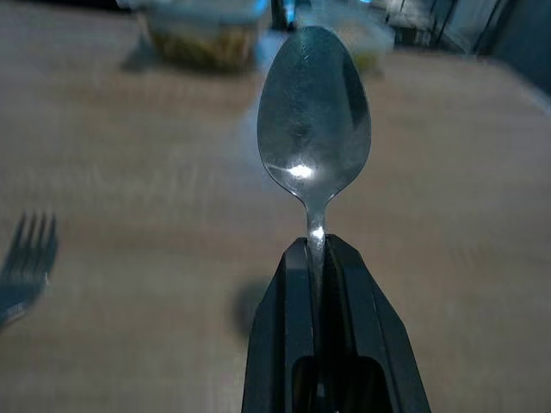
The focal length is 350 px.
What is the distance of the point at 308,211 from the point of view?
116mm

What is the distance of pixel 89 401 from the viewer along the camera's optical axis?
0.132 metres

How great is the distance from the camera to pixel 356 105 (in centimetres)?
12.8

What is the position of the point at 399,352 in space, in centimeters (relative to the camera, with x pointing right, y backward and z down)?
(2.4, -6.6, 2.8)

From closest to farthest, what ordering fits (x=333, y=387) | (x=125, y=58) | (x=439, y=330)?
(x=333, y=387), (x=439, y=330), (x=125, y=58)

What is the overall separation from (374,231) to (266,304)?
5.94 inches

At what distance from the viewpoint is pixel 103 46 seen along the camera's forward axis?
381mm

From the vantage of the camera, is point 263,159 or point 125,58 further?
point 125,58

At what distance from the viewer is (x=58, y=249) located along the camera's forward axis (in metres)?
0.179

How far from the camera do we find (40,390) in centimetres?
13.3

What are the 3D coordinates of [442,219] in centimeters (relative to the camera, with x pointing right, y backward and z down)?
(11.0, -23.1, 1.2)

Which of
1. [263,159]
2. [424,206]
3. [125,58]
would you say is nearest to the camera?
[263,159]

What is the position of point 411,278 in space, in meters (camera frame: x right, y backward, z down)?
(0.075, -0.192, 0.042)

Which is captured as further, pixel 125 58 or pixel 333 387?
pixel 125 58

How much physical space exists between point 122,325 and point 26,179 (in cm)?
12.5

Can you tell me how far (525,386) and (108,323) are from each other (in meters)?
0.185

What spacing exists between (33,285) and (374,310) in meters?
0.163

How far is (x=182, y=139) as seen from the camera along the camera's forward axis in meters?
0.266

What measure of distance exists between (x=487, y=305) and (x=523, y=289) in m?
0.029

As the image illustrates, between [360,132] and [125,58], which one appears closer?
[360,132]

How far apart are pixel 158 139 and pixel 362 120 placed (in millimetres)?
181

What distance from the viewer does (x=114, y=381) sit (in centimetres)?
13.8

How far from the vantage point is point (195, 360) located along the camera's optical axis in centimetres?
14.7
